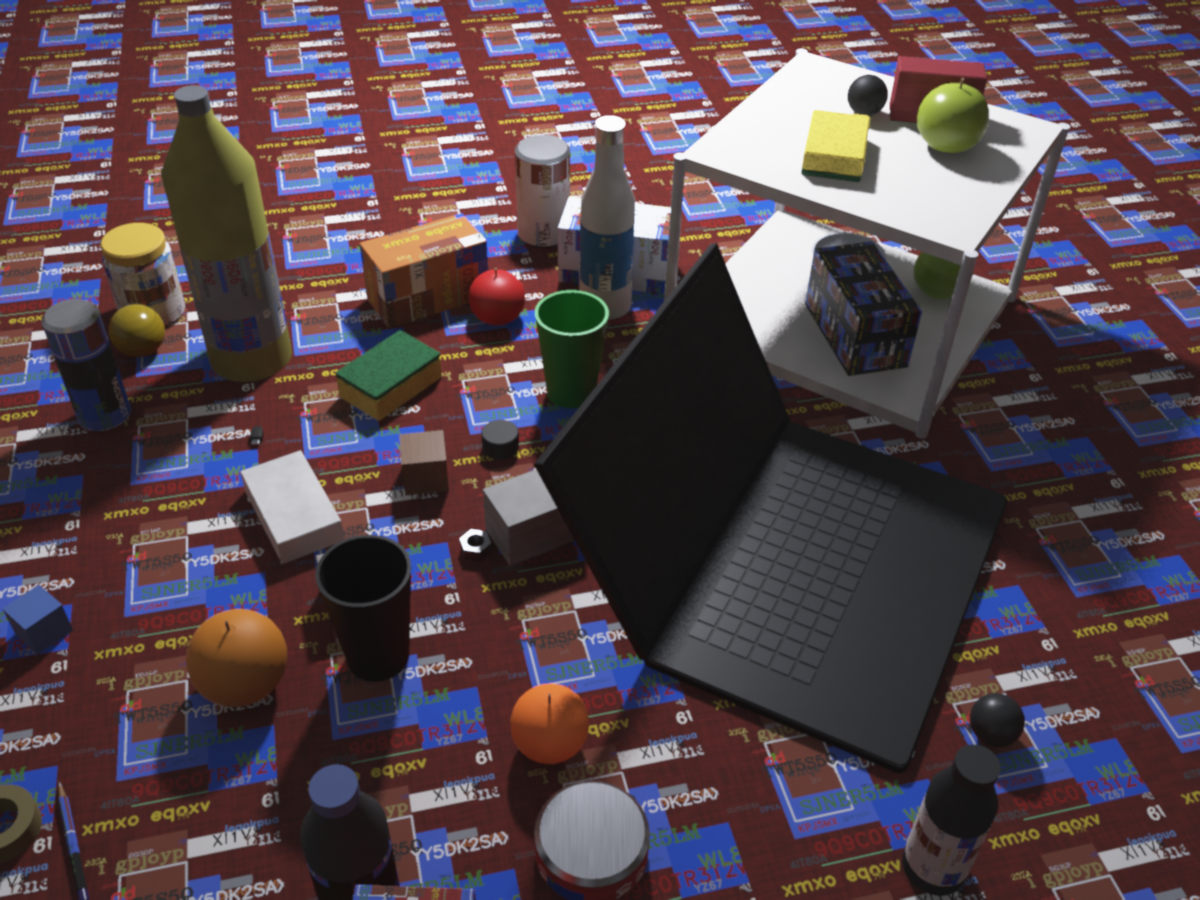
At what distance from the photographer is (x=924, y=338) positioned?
135.4cm

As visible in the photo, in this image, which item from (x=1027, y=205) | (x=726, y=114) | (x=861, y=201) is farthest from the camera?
(x=726, y=114)

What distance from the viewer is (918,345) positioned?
134.5cm

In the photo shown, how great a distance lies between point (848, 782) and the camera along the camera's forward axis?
96.4cm

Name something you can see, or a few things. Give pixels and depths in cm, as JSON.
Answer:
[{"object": "cylinder", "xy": [500, 439], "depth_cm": 121.1}, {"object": "ball", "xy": [867, 95], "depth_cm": 125.7}]

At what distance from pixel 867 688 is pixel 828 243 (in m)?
0.633

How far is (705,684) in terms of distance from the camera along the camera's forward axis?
1016 millimetres

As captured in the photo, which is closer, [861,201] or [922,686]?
[922,686]

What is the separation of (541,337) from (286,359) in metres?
0.298

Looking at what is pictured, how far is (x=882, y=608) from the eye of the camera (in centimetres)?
107.8

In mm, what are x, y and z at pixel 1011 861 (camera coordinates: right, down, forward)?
(311, 311, 918)

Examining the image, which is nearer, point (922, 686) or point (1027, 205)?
point (922, 686)

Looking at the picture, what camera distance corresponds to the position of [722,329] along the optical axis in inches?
45.60

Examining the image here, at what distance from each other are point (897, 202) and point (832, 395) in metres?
0.225

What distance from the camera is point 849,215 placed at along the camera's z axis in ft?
3.785

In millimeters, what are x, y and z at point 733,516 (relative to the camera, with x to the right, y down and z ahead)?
(127, 63, 1155)

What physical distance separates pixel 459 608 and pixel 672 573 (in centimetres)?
19.2

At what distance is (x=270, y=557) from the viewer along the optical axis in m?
1.122
